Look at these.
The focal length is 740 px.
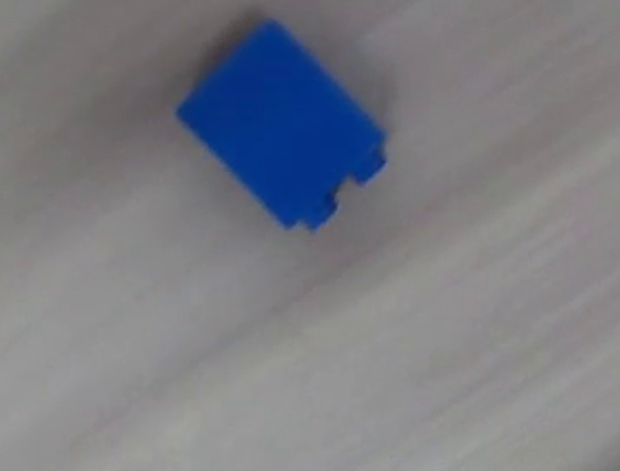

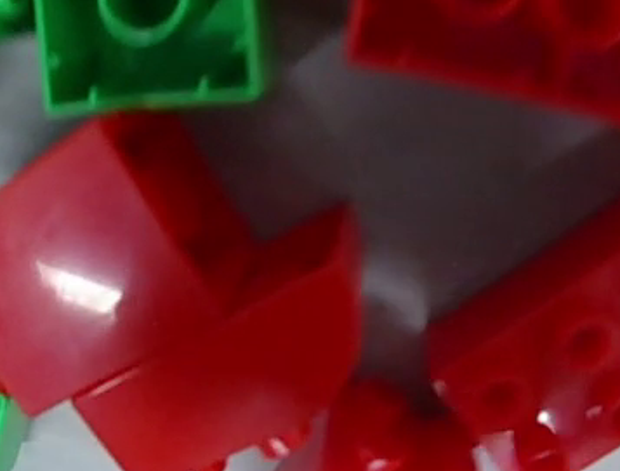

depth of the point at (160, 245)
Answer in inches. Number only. 3.7
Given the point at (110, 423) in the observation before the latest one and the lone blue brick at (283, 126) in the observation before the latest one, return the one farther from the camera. point at (110, 423) in the observation before the latest one
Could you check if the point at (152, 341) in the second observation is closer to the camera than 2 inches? No.
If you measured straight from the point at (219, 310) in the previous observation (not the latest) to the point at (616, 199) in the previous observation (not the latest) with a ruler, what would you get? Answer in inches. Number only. 4.2
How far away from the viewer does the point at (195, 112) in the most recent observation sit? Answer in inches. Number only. 4.8
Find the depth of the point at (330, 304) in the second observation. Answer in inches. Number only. 3.8
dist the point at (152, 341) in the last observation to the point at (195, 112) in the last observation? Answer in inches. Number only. 1.6
